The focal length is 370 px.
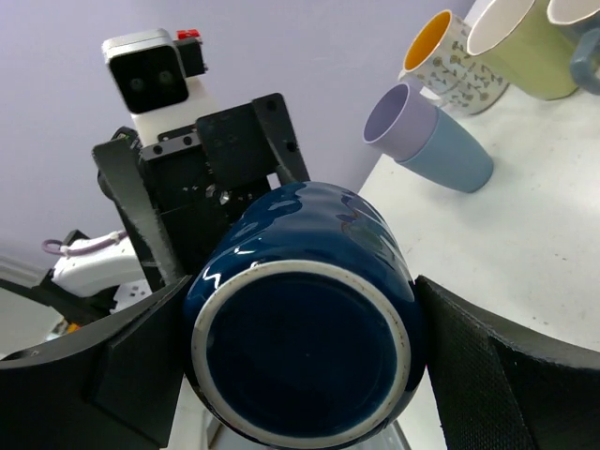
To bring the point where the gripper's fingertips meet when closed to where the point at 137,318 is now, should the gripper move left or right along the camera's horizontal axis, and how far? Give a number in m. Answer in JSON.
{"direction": "left", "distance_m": 0.042}

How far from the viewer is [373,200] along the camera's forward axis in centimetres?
68.5

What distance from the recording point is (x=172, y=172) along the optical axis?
23.5cm

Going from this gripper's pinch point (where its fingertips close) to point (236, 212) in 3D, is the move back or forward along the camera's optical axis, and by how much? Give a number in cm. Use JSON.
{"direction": "forward", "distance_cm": 9.0}

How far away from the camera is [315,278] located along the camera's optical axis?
0.332 ft

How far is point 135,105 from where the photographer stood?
0.233m

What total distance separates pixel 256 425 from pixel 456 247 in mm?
387

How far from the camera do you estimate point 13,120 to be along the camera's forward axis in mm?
636

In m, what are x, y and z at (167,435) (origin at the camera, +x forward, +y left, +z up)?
(0.109, 0.042, -0.061)

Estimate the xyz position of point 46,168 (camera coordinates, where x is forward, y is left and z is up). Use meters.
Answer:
(0.675, 0.484, 0.116)

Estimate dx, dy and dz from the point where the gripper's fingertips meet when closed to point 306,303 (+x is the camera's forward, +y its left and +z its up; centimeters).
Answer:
(-4.5, -0.1, -0.3)

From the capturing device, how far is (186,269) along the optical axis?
0.230m

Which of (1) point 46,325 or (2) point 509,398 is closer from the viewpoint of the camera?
(2) point 509,398

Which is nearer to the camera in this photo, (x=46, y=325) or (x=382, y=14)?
(x=382, y=14)

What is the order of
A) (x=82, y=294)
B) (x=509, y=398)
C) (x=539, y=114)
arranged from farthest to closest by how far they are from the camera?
(x=82, y=294), (x=539, y=114), (x=509, y=398)

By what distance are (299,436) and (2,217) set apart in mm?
825

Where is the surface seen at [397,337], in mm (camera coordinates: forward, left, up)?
(104, -25, -30)

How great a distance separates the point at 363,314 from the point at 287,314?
0.022 metres

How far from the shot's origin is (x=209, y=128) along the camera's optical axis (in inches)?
8.82

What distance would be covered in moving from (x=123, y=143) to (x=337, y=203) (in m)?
0.145

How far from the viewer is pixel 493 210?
0.418 meters

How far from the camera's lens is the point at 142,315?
0.096 metres

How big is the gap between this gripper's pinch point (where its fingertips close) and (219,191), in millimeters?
110

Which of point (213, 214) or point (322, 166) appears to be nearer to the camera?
point (213, 214)

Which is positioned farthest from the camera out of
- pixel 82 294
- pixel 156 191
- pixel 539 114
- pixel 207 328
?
pixel 82 294

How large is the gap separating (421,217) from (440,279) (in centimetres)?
11.8

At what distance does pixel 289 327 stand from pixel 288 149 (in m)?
0.143
